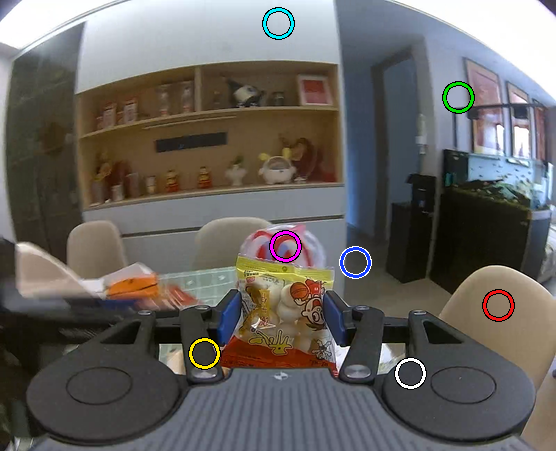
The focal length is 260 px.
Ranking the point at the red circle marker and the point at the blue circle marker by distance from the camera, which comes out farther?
the point at the blue circle marker
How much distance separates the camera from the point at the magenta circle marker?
21.2 inches
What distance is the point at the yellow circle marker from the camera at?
2.5 inches
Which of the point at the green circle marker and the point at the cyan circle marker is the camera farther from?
the point at the green circle marker
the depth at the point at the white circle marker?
2.0 inches
